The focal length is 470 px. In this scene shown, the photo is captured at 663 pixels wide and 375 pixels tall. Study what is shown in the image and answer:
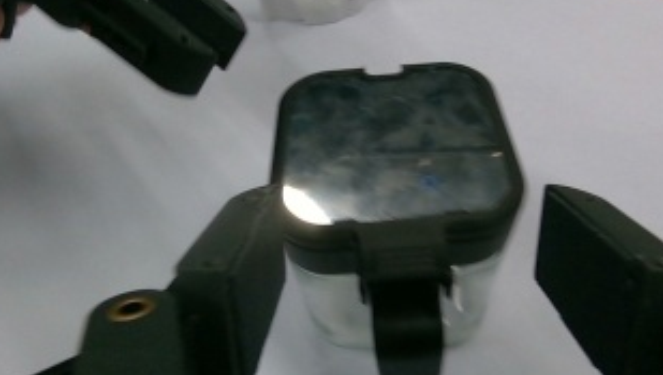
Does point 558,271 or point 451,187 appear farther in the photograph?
point 451,187

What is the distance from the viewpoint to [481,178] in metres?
0.124

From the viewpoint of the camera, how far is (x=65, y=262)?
234 mm

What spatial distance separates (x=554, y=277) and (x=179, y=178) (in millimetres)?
214

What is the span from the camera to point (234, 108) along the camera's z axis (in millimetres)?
295

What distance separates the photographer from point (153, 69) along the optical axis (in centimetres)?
19.2

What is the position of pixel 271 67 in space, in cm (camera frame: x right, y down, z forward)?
(-3.9, -8.0, 31.8)

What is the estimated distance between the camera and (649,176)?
222 mm

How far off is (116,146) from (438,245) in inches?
9.41

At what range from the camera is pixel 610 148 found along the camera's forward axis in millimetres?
237

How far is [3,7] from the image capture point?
20.1 cm

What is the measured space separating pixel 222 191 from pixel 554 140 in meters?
0.181

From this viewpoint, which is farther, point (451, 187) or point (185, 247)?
point (185, 247)

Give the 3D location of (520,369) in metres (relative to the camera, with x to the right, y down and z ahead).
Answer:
(0.073, 0.071, 0.173)

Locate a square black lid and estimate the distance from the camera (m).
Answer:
[398,144], 0.136 m

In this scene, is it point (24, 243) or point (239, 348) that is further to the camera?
point (24, 243)

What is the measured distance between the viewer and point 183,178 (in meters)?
0.261

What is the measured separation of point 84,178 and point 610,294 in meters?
0.269
